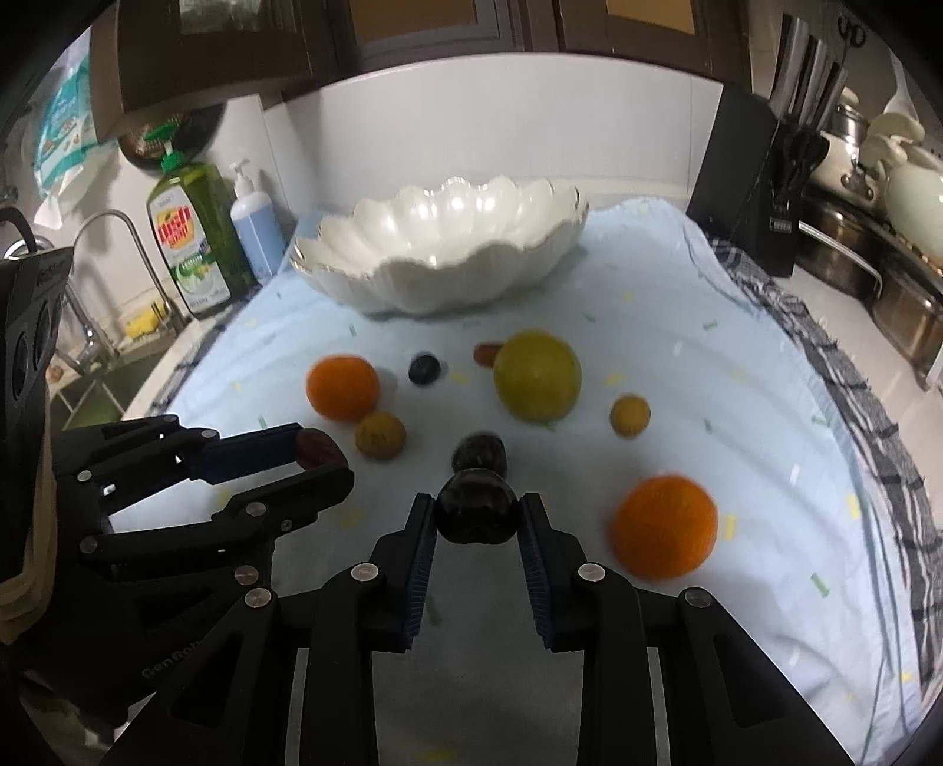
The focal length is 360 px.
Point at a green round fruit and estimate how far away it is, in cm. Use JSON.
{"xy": [538, 376], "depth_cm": 17.8}
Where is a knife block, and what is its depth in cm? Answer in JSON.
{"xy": [738, 203], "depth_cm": 29.5}
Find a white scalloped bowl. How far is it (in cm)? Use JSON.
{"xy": [388, 272], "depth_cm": 22.0}
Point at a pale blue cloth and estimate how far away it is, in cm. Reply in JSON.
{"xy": [656, 323], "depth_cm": 25.2}
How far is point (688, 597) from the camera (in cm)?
6.4
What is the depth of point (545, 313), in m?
0.276
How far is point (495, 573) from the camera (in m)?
0.142
